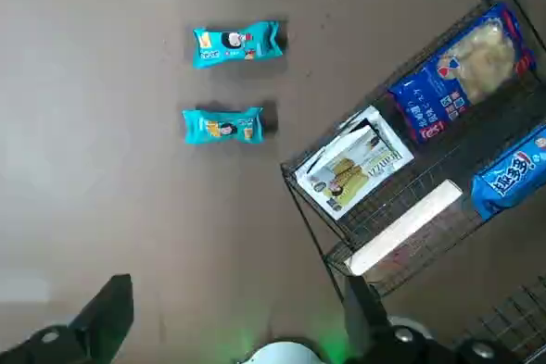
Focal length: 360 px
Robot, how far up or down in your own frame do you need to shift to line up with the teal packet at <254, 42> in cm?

Up: 16.8 centimeters.

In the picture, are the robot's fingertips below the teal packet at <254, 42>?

Yes.

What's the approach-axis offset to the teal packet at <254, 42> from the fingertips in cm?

About 37.0 centimeters.

